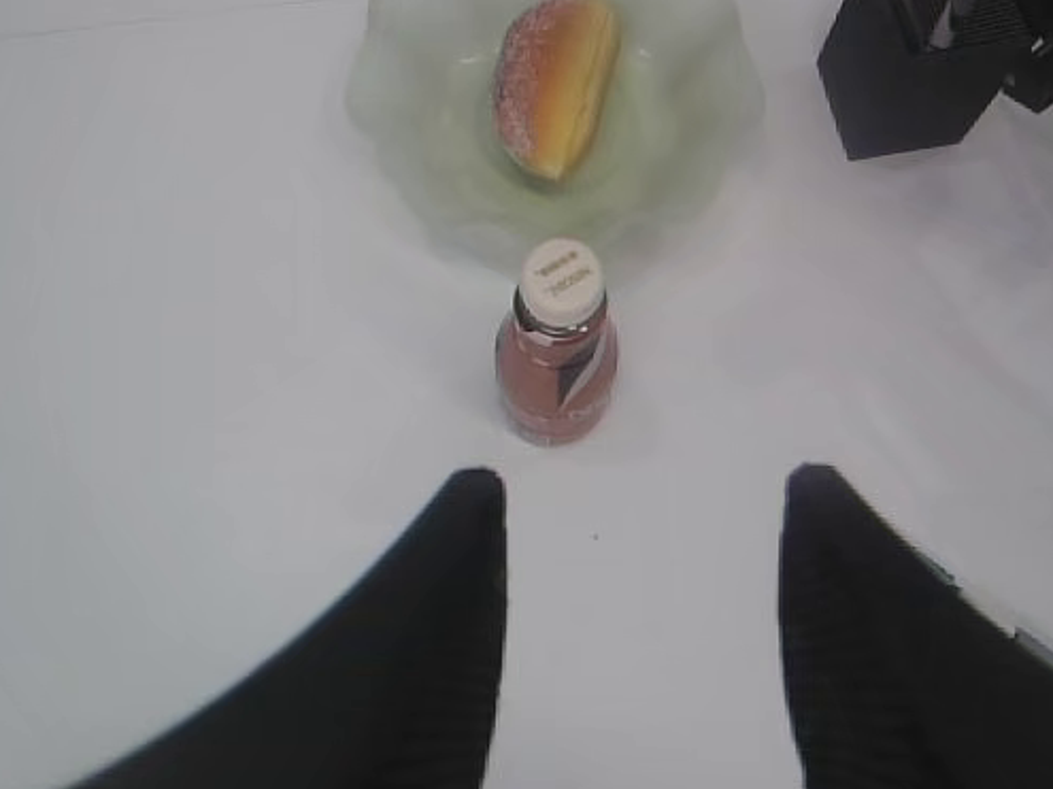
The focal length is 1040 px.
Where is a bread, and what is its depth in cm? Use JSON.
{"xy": [560, 52], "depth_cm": 55.4}
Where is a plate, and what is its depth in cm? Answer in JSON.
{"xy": [688, 98], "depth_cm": 59.9}
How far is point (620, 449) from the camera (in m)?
0.53
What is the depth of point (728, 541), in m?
0.52
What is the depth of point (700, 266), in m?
0.58
